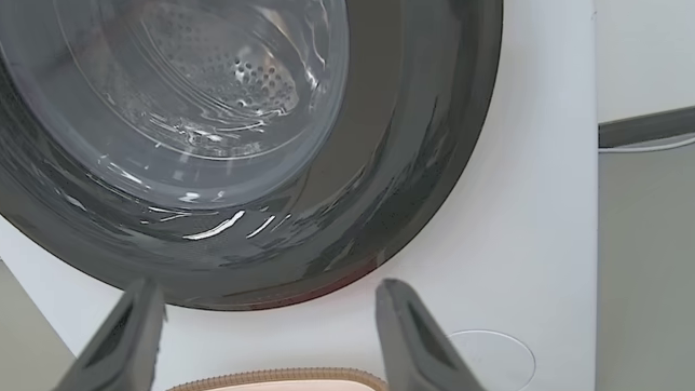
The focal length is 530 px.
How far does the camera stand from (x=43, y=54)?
46.6cm

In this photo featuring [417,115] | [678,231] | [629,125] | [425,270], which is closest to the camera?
[417,115]

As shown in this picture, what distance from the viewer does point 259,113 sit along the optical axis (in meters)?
0.483

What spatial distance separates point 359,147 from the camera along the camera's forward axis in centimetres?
43.7

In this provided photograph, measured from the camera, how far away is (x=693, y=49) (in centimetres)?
114.8

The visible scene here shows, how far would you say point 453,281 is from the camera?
548mm

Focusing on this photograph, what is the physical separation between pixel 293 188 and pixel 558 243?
0.251m

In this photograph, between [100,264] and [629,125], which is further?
[629,125]

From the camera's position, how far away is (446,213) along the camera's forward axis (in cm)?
50.7

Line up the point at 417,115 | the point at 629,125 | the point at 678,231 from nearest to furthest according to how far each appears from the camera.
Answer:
the point at 417,115 → the point at 678,231 → the point at 629,125

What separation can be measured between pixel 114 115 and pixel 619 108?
1.067m

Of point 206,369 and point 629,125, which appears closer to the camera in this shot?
point 206,369

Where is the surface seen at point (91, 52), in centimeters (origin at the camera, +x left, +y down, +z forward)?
(23.4, -13.2, 47.2)

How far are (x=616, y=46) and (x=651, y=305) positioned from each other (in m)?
0.615

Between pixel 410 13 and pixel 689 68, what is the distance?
1.009 meters

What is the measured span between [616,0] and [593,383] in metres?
0.789

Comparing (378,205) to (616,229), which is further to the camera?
(616,229)

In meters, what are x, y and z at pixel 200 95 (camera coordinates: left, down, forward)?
(0.135, -0.092, 0.485)

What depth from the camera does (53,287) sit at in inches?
22.36

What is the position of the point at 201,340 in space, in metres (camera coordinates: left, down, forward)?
(0.170, 0.168, 0.595)

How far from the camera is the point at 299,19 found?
1.445 feet

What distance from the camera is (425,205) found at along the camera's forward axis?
1.500 feet

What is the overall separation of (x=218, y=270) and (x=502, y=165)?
0.879 ft
